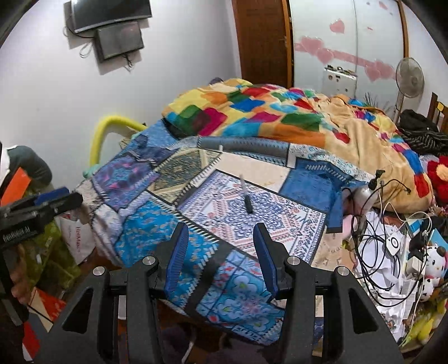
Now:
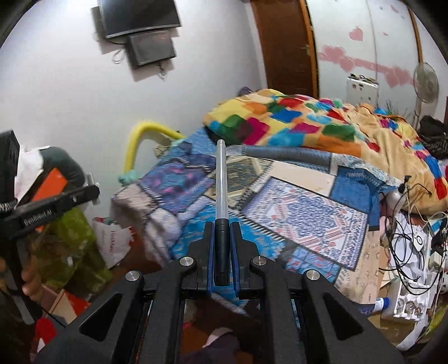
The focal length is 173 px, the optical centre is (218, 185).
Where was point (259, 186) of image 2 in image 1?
[201, 181]
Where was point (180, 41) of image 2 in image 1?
[150, 31]
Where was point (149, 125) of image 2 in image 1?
[114, 118]
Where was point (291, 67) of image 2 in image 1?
[267, 58]
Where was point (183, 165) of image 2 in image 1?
[134, 159]
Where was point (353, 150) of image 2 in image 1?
[316, 140]
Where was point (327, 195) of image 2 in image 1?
[277, 191]
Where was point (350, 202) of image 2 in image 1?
[306, 199]
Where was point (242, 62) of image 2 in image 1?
[216, 53]
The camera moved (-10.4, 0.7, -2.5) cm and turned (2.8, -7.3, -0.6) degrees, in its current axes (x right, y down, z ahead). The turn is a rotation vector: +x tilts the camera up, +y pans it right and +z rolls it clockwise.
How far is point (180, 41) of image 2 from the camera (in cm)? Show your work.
Match in image 1: (150, 31)
Lens distortion: too large to triangulate
Estimated depth ~ 112.1 cm
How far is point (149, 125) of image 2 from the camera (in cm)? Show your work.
Match in image 1: (114, 118)
Lens distortion: too large to triangulate
Estimated depth ~ 115.5 cm
